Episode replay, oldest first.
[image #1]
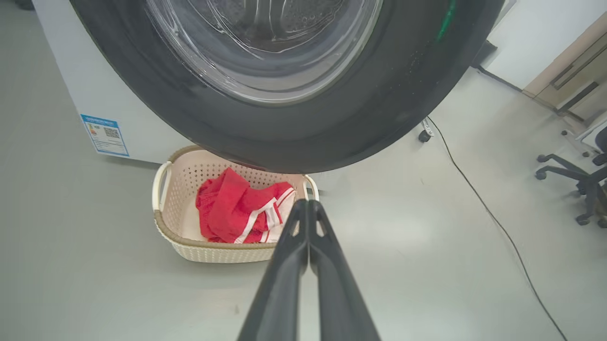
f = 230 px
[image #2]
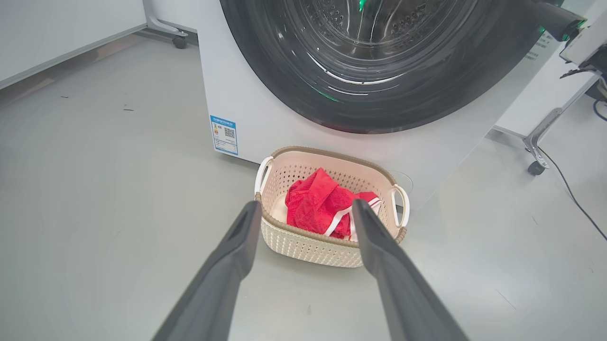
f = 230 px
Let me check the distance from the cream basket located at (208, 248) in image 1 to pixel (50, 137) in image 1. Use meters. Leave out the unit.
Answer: 0.442
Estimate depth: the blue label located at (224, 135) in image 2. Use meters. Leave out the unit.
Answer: 0.584
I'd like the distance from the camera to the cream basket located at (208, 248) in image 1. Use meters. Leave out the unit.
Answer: 0.388
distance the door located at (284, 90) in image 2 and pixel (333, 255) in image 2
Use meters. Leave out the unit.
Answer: 0.329
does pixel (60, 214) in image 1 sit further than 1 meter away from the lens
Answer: no
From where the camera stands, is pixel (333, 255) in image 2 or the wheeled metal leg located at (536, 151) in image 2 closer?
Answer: pixel (333, 255) in image 2
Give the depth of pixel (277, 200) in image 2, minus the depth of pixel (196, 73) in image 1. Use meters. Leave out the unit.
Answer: 0.190
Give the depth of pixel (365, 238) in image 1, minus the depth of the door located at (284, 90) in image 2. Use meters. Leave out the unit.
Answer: 0.260
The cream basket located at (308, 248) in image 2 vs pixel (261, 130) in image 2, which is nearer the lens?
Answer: cream basket located at (308, 248) in image 2
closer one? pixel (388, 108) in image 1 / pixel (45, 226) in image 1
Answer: pixel (388, 108) in image 1
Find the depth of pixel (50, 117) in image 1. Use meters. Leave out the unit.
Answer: 0.488
